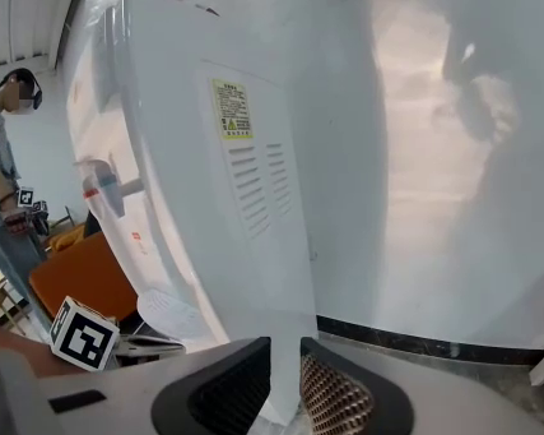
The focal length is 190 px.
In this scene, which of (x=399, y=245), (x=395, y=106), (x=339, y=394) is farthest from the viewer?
(x=399, y=245)

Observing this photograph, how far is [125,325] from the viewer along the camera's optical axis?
25.16 inches

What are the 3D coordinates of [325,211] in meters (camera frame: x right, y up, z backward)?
(0.118, 0.016, -0.419)

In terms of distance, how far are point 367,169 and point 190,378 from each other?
0.397 meters

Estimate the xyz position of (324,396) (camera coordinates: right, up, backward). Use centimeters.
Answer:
(2.3, -8.2, -6.4)

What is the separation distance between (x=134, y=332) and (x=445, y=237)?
108.2 cm

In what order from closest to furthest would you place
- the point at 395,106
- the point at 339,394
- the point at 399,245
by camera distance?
the point at 339,394, the point at 395,106, the point at 399,245

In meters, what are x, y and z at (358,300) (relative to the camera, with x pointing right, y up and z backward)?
(0.232, -0.219, -0.453)

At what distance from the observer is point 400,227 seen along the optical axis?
0.350 m

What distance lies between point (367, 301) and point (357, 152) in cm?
37.3

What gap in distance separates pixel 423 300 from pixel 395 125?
0.407 m

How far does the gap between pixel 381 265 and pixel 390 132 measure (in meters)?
0.288

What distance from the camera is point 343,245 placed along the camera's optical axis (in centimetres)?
42.5

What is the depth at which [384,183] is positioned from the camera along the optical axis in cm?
34.1

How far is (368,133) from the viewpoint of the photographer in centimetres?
32.6

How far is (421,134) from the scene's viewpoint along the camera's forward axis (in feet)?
0.920

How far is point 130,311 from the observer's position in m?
0.668

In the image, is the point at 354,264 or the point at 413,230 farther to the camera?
the point at 354,264

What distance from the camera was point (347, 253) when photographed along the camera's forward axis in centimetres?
42.6

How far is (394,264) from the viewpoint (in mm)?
380

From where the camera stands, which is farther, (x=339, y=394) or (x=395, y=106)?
(x=395, y=106)

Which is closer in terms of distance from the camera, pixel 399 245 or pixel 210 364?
pixel 210 364

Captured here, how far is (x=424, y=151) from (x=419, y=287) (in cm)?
30.9
